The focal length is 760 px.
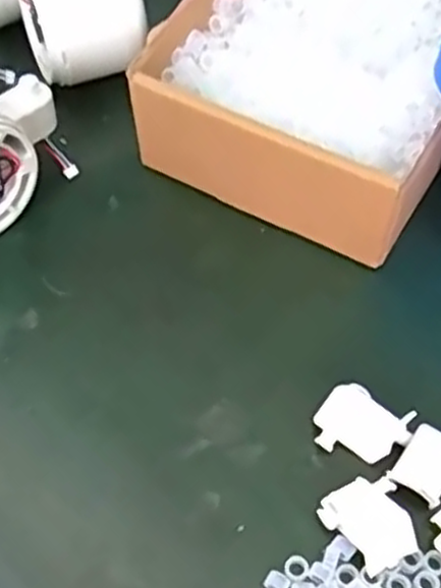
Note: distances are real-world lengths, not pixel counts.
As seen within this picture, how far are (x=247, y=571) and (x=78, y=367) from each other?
0.110 m

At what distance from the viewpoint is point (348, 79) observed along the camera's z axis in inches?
14.36

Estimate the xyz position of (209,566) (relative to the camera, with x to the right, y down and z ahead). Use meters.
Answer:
(-0.004, 0.100, 0.269)

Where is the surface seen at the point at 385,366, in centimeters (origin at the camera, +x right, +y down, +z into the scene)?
(6.9, 3.1, 31.6)

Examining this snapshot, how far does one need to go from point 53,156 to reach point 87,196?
0.98 inches

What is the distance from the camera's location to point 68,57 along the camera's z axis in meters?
0.383

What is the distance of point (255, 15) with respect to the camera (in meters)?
0.392

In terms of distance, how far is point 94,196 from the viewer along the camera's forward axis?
1.230ft

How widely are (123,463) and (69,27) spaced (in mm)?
215

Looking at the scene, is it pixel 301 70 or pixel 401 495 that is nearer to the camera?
pixel 401 495

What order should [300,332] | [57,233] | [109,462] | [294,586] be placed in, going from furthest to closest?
[57,233]
[300,332]
[109,462]
[294,586]

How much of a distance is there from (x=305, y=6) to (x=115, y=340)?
0.198 meters

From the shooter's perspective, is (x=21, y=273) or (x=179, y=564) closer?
(x=179, y=564)

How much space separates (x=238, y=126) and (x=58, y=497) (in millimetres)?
172

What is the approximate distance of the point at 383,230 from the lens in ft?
1.055

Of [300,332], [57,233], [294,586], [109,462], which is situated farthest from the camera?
[57,233]

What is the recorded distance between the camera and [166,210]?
0.368 m

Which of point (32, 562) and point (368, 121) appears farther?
point (368, 121)

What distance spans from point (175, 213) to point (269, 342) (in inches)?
3.30

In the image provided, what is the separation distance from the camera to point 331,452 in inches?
11.53

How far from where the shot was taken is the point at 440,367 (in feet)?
1.041

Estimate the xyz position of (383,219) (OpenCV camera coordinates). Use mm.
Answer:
(67, -30, 317)

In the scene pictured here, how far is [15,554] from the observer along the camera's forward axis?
0.270 metres
